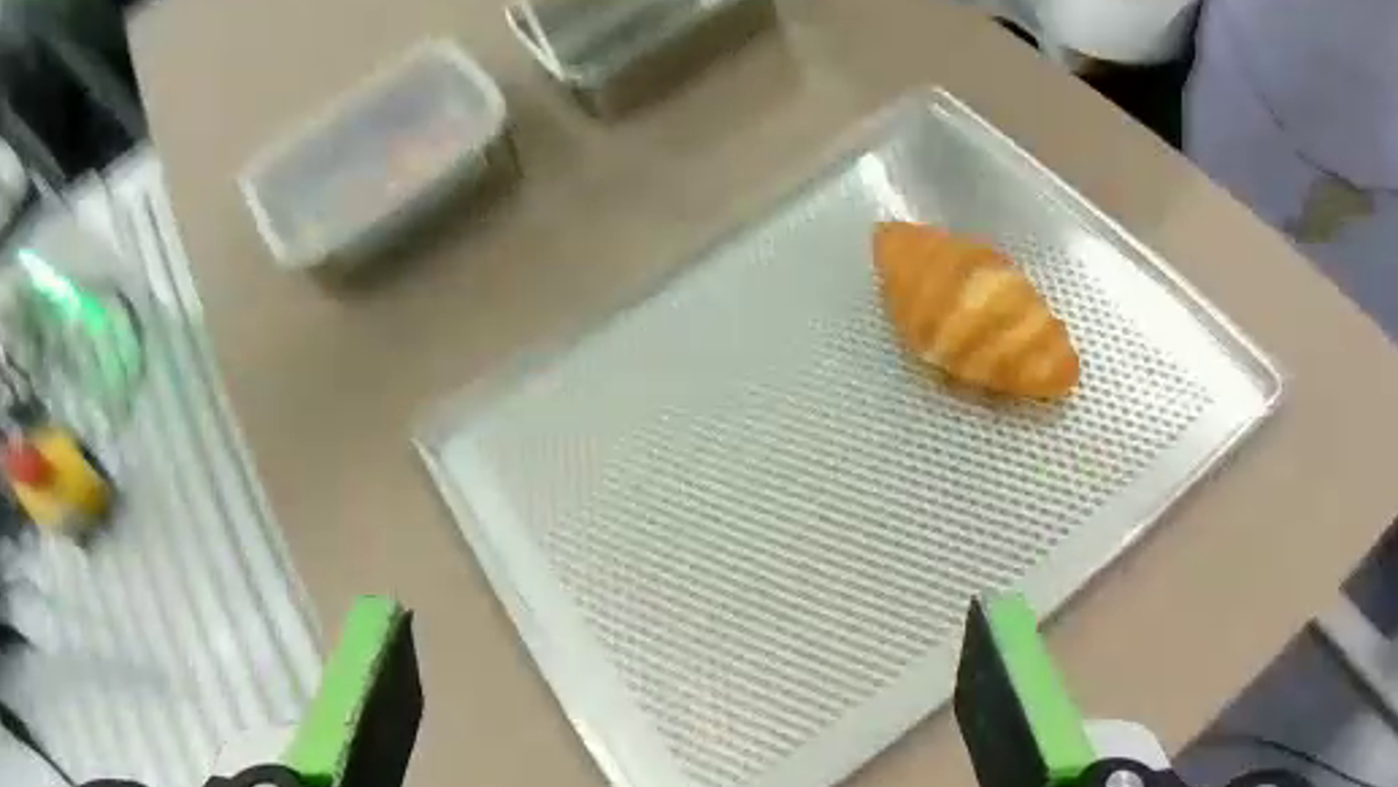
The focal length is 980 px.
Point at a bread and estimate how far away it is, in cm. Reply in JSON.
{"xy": [980, 309], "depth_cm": 49.4}
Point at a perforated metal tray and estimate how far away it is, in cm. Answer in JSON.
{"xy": [717, 553], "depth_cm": 50.6}
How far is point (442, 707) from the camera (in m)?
0.493
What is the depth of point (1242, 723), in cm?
111.2
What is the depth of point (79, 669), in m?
0.704
